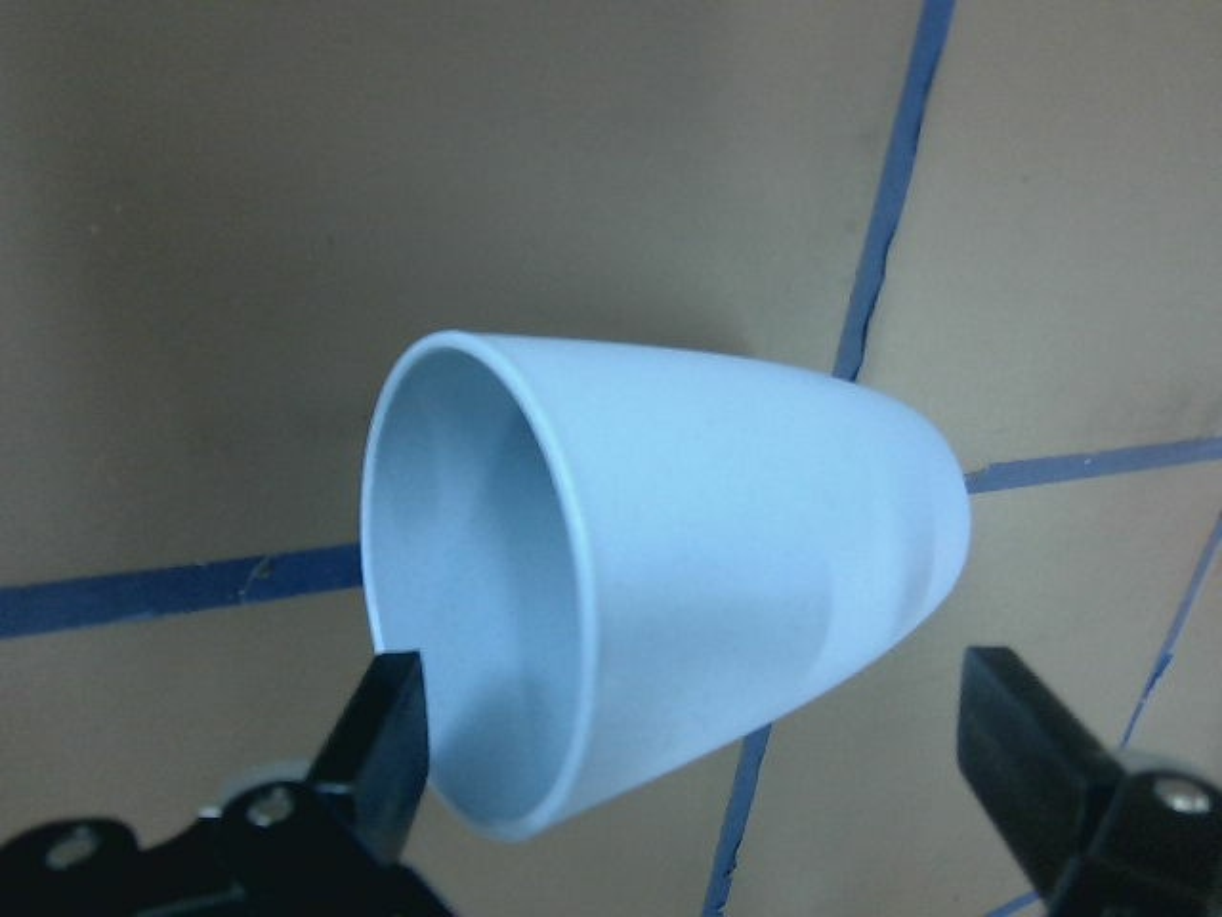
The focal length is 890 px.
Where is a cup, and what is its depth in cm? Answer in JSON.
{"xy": [634, 549], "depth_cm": 11.7}
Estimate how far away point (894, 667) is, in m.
0.292
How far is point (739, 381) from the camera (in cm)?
15.1
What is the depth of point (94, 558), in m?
0.152
